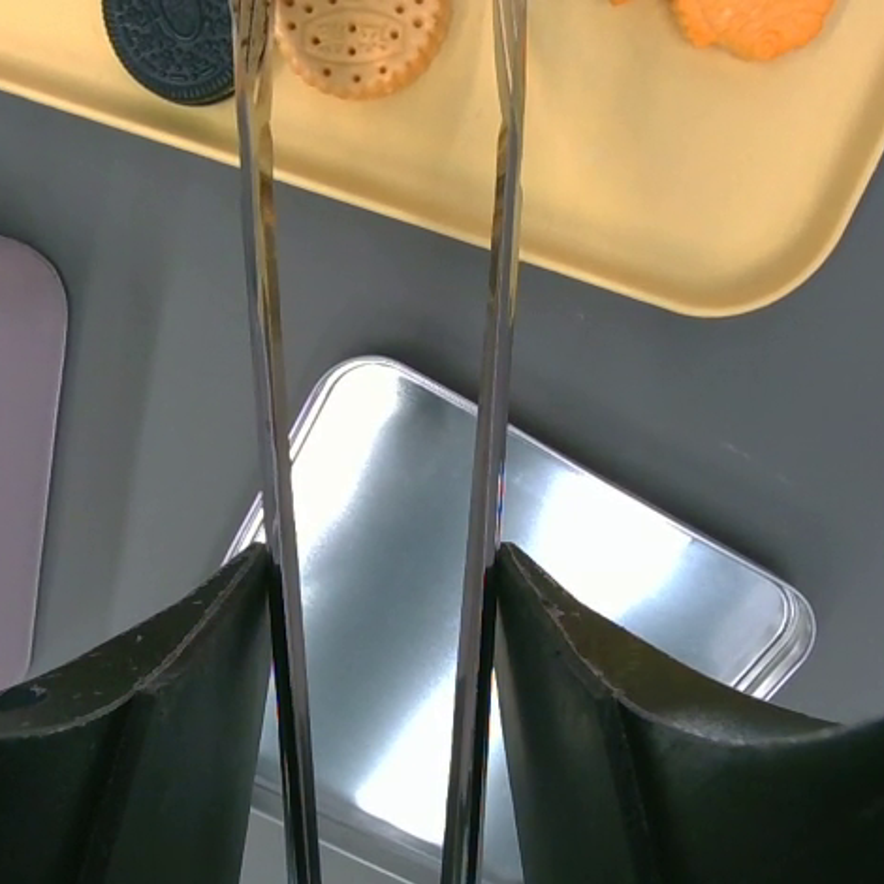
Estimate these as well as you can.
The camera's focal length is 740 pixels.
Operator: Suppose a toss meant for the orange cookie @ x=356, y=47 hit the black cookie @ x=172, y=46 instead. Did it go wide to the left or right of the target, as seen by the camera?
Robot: left
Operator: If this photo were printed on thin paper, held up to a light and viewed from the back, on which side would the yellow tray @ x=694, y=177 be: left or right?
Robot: left
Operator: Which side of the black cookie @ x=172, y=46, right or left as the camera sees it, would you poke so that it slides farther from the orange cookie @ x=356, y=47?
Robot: right
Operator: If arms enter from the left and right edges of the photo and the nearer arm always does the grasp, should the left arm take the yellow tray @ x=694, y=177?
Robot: no
